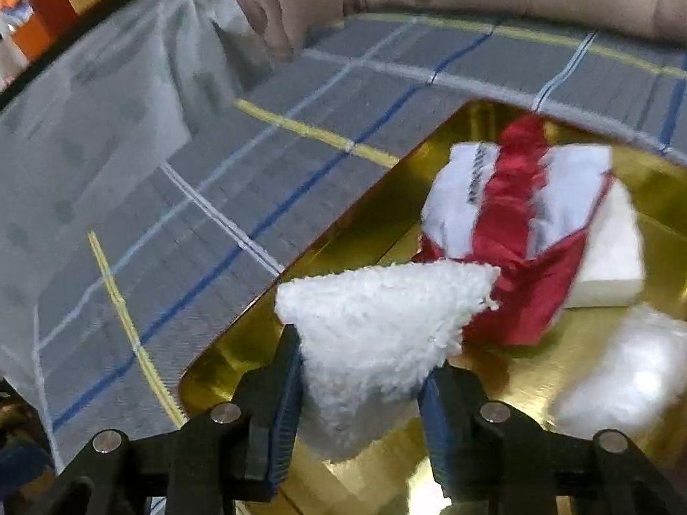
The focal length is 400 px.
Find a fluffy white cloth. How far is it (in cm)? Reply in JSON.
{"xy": [375, 331], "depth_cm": 10.6}
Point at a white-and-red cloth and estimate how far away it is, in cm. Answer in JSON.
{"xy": [513, 204], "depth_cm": 15.3}
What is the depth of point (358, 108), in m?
0.345
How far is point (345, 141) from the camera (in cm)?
32.0
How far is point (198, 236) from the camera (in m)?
0.300
